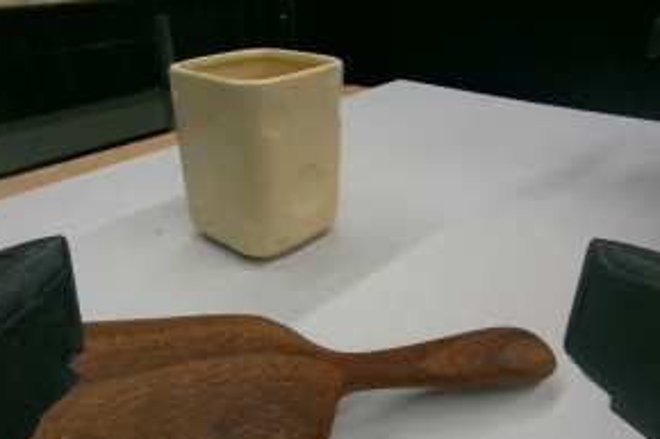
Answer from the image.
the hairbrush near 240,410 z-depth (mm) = 163
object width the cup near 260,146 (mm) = 98
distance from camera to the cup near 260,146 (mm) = 264
